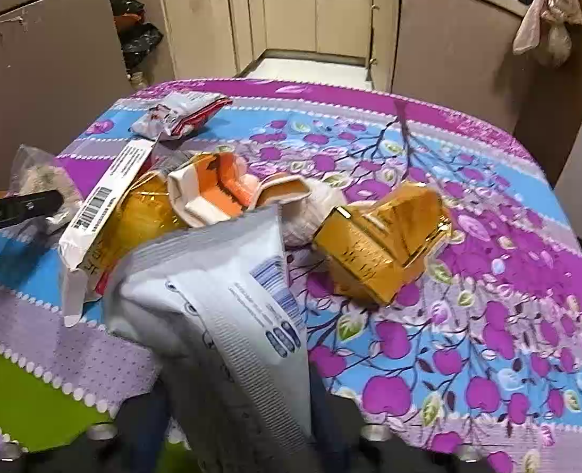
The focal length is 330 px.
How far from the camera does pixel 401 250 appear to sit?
0.183m

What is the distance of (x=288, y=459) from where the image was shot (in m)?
0.076

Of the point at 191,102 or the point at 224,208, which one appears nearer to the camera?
the point at 224,208

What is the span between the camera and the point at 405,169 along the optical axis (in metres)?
0.293

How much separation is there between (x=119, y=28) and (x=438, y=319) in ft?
4.050

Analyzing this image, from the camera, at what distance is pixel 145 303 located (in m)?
0.074

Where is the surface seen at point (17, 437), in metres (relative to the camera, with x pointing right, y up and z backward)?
(-0.157, -0.113, -0.112)

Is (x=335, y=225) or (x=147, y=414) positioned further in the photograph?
(x=335, y=225)

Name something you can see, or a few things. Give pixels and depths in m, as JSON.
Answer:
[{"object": "crumpled gold foil bag", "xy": [389, 237], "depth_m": 0.181}, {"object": "pale crumpled ball", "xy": [310, 211], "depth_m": 0.198}]

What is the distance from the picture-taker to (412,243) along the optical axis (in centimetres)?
19.1

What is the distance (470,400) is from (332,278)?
0.109m

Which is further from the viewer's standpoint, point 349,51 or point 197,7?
point 349,51

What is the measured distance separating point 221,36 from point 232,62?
0.737ft

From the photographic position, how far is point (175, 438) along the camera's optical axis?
12.8 cm

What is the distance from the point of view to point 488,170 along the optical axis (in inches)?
12.24

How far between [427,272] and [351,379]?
3.71 inches

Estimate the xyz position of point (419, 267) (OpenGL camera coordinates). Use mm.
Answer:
(82, -17, -196)

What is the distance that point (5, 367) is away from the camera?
0.465ft
